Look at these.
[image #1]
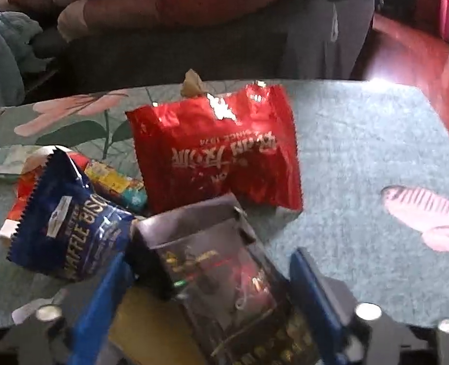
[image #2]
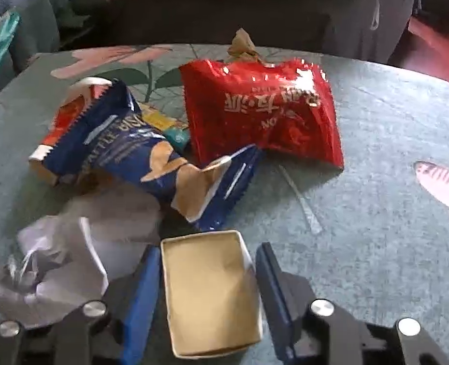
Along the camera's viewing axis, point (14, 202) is 18 centimetres out.
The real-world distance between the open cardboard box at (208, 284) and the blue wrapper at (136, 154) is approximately 7 centimetres.
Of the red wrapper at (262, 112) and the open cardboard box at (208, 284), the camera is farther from the red wrapper.
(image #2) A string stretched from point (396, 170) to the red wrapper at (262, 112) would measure 10 centimetres.
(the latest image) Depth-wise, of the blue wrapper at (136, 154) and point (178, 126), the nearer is the blue wrapper at (136, 154).
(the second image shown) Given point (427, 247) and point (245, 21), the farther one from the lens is point (245, 21).
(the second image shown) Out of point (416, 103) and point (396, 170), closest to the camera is point (396, 170).
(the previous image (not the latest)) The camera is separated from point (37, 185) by 15 centimetres.
